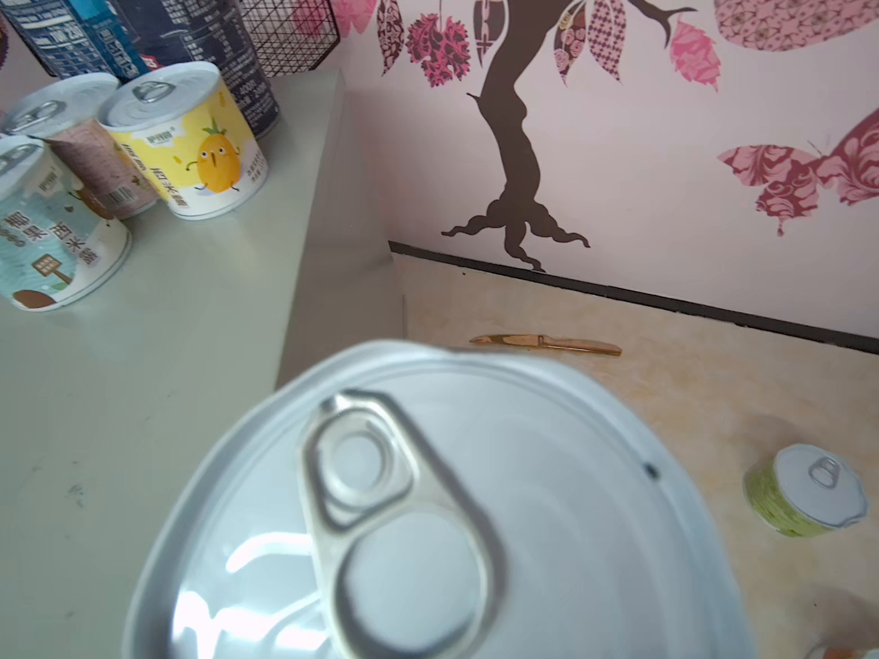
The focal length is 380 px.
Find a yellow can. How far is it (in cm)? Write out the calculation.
Pixel: (174, 121)
Edge pixels: (139, 168), (240, 113)
Apparent size = √((240 − 139)² + (168 − 113)²) = 115 px
Actual size ≈ 6.9 cm
Depth = focal length × actual size ÷ apparent size = 380 × 6.9 ÷ 115 = 22.8 cm
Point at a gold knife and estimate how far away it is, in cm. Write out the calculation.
Pixel: (501, 339)
Edge pixels: (478, 336), (620, 349)
Apparent size = √((620 − 478)² + (349 − 336)²) = 143 px
Actual size ≈ 20.7 cm
Depth = focal length × actual size ÷ apparent size = 380 × 20.7 ÷ 143 = 55.0 cm
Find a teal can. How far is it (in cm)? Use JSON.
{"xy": [5, 212], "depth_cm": 19.1}
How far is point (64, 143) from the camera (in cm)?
23.1
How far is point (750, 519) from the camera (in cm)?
41.8
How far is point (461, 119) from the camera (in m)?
0.539
